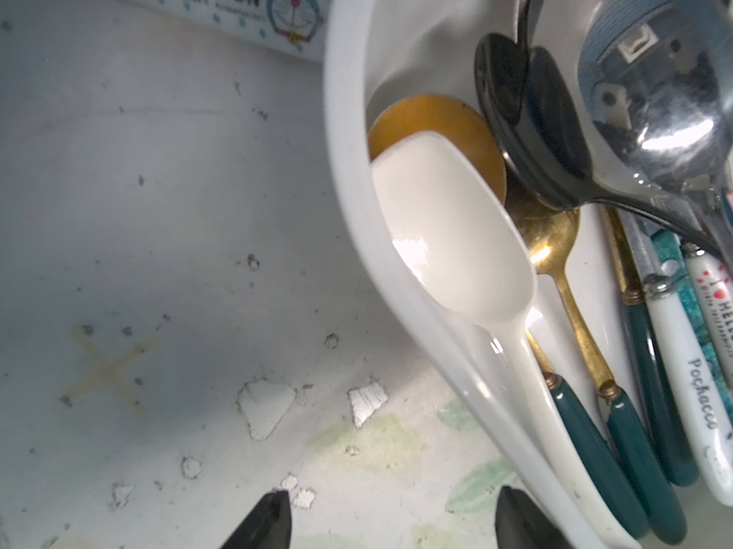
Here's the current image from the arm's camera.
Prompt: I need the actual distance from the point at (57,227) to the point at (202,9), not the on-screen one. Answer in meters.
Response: 0.070

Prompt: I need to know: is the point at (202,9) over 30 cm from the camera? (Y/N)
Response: N

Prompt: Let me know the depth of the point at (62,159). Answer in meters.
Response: 0.107

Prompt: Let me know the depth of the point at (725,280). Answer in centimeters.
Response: 11.1

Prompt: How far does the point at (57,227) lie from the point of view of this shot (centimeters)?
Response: 11.0

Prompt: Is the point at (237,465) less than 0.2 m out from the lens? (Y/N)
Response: Y

